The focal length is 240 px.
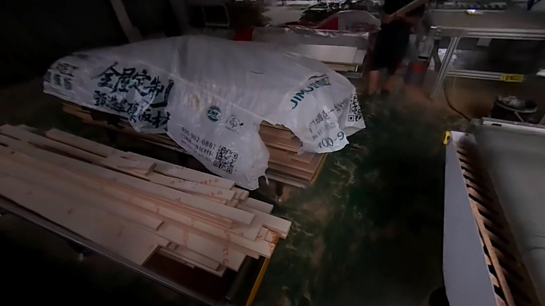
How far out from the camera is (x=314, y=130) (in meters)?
1.404

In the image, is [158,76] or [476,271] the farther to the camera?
[158,76]

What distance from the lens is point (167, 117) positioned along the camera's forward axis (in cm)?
180.7

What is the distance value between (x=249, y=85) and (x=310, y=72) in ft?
1.316

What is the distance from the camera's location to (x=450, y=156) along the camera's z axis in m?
1.157

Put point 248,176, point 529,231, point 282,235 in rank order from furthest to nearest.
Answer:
1. point 248,176
2. point 282,235
3. point 529,231

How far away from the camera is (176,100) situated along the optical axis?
172.6 cm

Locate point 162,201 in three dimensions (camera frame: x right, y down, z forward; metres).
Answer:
(-0.545, 0.240, 1.198)

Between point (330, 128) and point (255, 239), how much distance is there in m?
0.737

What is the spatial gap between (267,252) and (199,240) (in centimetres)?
35.5

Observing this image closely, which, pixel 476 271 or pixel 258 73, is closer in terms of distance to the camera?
pixel 476 271

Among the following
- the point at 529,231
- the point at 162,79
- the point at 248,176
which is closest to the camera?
the point at 529,231

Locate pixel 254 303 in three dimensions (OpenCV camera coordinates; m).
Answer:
(-0.103, 0.866, 1.396)

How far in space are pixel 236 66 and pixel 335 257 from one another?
141.4cm

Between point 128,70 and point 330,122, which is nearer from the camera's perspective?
point 330,122

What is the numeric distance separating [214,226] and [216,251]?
146mm

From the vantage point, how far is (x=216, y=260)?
1.162 m

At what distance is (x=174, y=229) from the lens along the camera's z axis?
1.186 m

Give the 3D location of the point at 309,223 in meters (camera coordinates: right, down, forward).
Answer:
(0.283, 0.537, 1.843)

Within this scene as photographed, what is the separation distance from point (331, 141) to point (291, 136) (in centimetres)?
25.5

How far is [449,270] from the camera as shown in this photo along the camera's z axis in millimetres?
931

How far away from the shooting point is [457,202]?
98.7 centimetres

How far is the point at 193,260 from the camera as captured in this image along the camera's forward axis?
119.4cm
